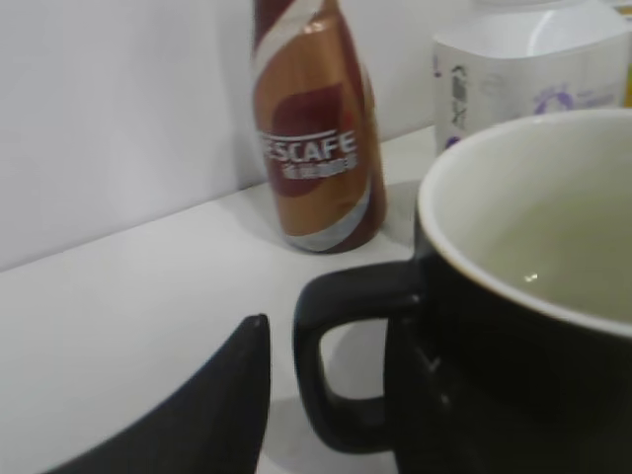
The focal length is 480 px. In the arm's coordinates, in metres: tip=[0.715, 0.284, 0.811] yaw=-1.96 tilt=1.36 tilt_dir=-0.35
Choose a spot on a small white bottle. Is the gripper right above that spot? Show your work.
Small white bottle: pixel (520, 58)
Where the gripper would land: (350, 466)
Gap right in the picture ≈ 0.071 m
Gap up in the picture ≈ 0.082 m
Picture right, in the arm's axes = (cos(yaw), sin(yaw)) = (cos(-1.96), sin(-1.96)) = (-0.379, -0.925)
Picture up, in the arm's axes = (-sin(yaw), cos(yaw)) = (0.925, -0.379)
Move = gap right × picture right + gap up × picture up = 0.071 × (-0.379, -0.925) + 0.082 × (0.925, -0.379) = (0.049, -0.097) m
New position = tip + move = (0.715, 0.284) + (0.049, -0.097) = (0.764, 0.187) m
Length of the move = √(0.049² + (-0.097)²) = 0.109 m
Lined up (within 0.02 m)? 0.109 ≥ 0.02, so no
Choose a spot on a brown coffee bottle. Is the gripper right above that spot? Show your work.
Brown coffee bottle: pixel (314, 104)
Where the gripper would land: (350, 466)
Gap right in the picture ≈ 0.000 m
Gap up in the picture ≈ 0.113 m
Picture right, in the arm's axes = (cos(yaw), sin(yaw)) = (cos(-1.96), sin(-1.96)) = (-0.379, -0.925)
Picture up, in the arm's axes = (-sin(yaw), cos(yaw)) = (0.925, -0.379)
Move = gap right × picture right + gap up × picture up = 0.000 × (-0.379, -0.925) + 0.113 × (0.925, -0.379) = (0.105, -0.043) m
New position = tip + move = (0.715, 0.284) + (0.105, -0.043) = (0.820, 0.241) m
Length of the move = √(0.105² + (-0.043)²) = 0.113 m
Lined up (within 0.02 m)? 0.113 ≥ 0.02, so no
